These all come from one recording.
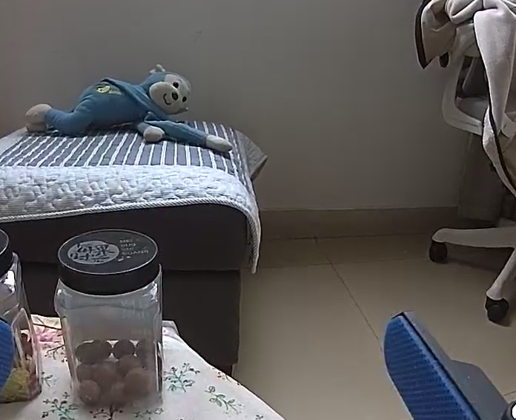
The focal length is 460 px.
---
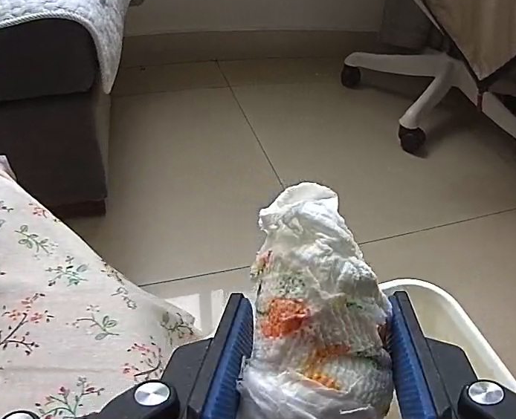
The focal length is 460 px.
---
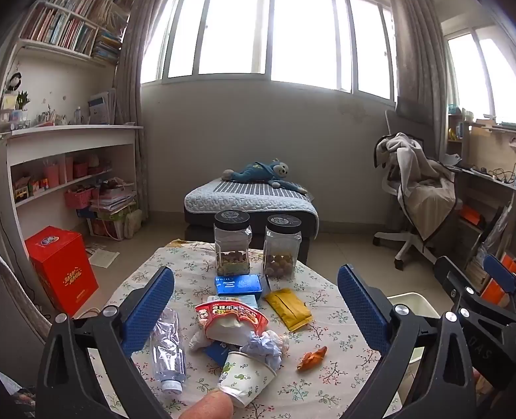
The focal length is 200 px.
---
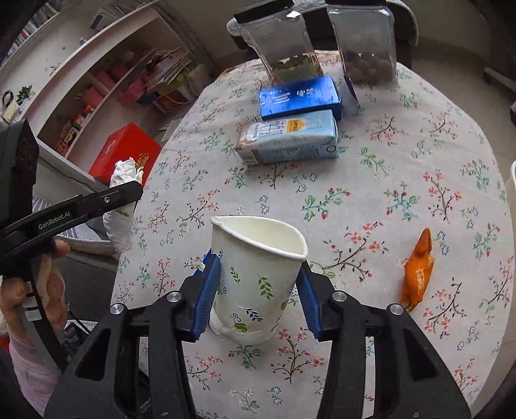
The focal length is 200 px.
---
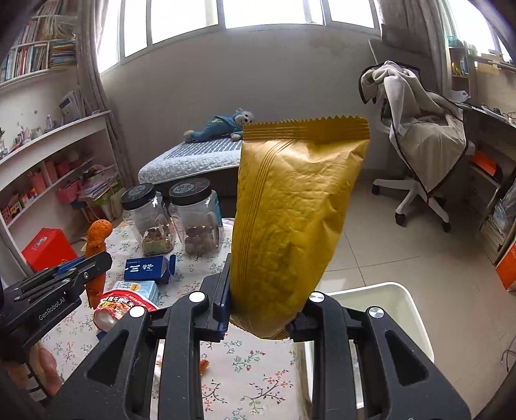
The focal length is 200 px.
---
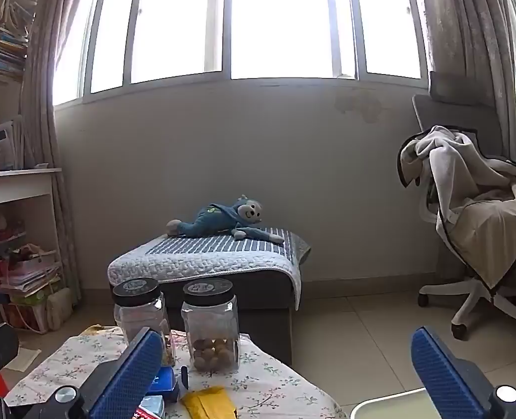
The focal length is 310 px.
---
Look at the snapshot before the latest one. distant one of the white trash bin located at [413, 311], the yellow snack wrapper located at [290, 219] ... the white trash bin
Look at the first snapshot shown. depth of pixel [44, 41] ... 108.2 cm
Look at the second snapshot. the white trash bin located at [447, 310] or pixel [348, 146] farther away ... pixel [348, 146]
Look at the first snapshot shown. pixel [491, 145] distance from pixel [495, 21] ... 27.5 cm
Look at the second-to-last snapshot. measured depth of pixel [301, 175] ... 6.0 cm
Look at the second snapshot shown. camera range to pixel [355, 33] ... 134.6 cm
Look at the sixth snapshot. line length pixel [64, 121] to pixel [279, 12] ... 125.1 cm
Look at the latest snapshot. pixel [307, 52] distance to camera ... 138.6 cm
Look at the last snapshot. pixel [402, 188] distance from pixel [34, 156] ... 186.2 cm
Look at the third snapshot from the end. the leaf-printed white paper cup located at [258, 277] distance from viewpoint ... 9.8 cm
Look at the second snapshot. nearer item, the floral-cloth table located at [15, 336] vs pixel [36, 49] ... the floral-cloth table located at [15, 336]
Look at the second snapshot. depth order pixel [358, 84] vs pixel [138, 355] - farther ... pixel [358, 84]
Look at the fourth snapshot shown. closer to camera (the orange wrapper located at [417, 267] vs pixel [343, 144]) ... the orange wrapper located at [417, 267]
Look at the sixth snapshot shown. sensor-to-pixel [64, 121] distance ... 137.4 cm
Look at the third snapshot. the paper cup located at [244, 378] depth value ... 22.1 cm
